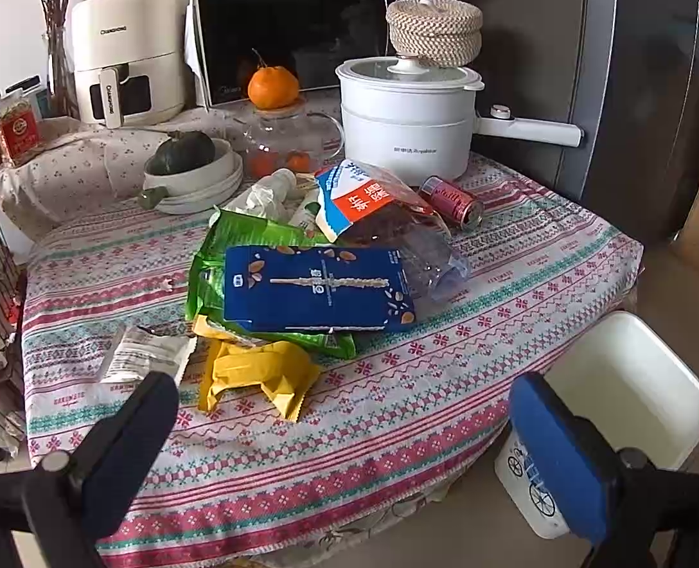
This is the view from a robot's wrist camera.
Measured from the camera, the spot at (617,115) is 548 mm away.
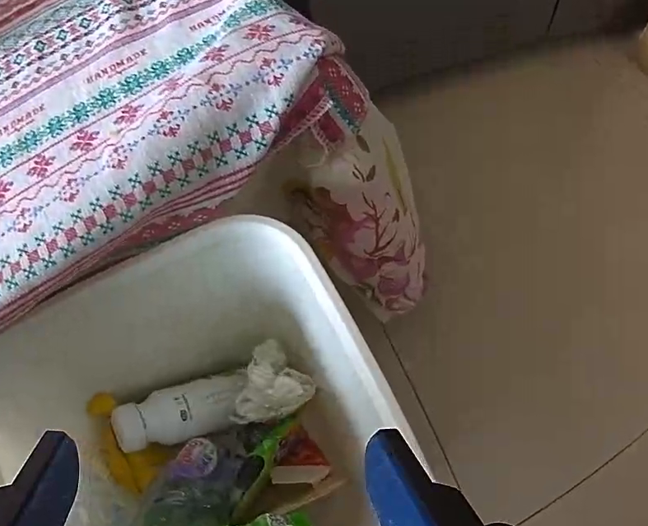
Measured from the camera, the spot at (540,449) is 475 mm away.
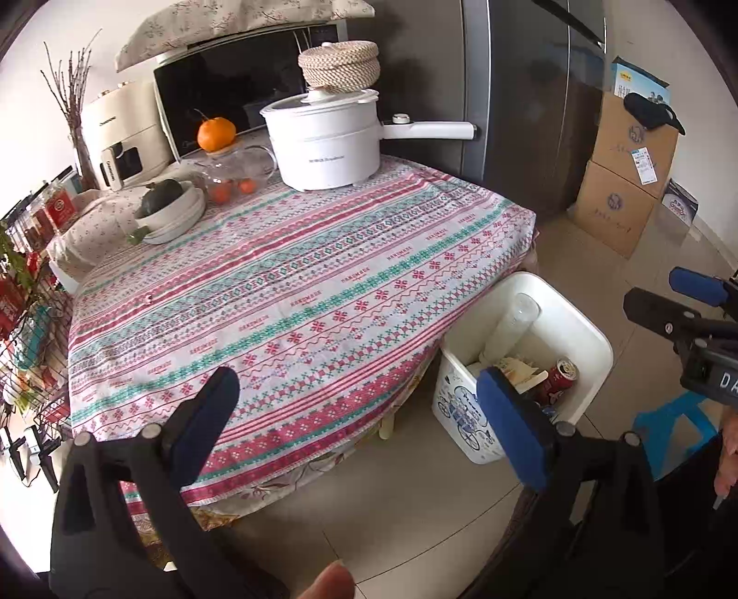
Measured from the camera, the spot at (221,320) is 327 mm away.
